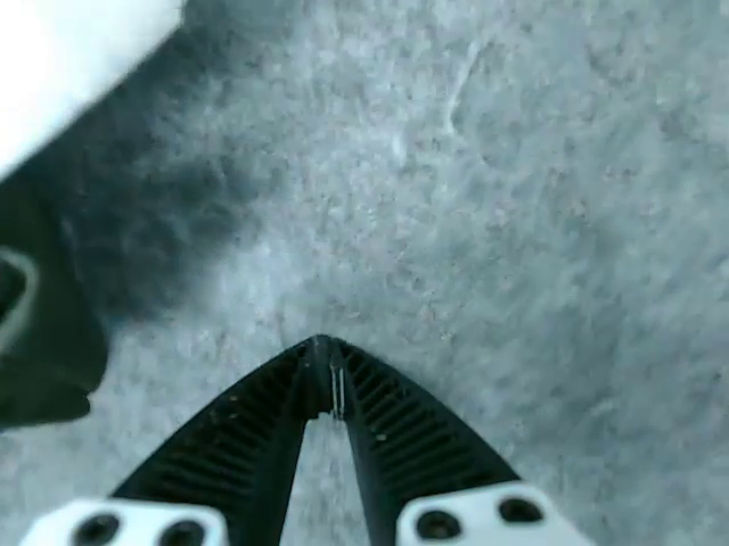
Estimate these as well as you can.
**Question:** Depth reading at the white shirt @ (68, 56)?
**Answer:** 0.069 meters

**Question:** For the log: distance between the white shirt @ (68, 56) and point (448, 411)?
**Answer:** 0.084 meters

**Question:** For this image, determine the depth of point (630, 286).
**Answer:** 0.117 meters

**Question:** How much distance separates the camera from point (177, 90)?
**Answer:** 0.111 meters

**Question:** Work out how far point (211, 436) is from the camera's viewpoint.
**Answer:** 0.093 meters

